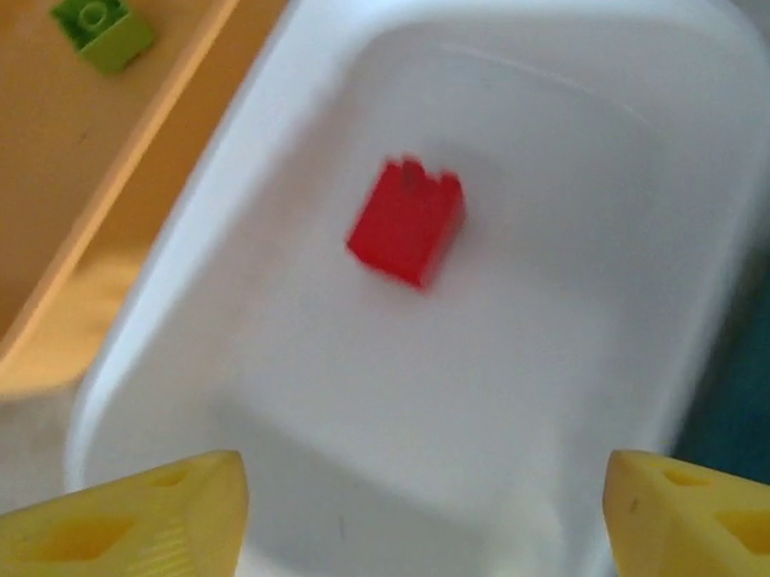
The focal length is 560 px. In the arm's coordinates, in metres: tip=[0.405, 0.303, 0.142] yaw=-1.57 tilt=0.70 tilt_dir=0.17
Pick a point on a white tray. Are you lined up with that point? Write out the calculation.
White tray: pixel (425, 439)
Spot straight below the gripper: (471, 436)
Gap right in the picture ≈ -0.018 m
Gap up in the picture ≈ -0.001 m
Picture right, in the arm's axes = (cos(yaw), sin(yaw)) = (cos(-1.57), sin(-1.57)) = (0.001, -1.000)
Picture up, in the arm's axes = (-sin(yaw), cos(yaw)) = (1.000, 0.001)
Move = gap right × picture right + gap up × picture up = -0.018 × (0.001, -1.000) + (-0.001) × (1.000, 0.001) = (-0.001, 0.018) m
Target = tip + move = (0.405, 0.303) + (-0.001, 0.018) = (0.404, 0.321) m
Distance to move = √((-0.001)² + 0.018²) = 0.018 m
Lined up (within 0.02 m)? 0.018 < 0.02, so yes
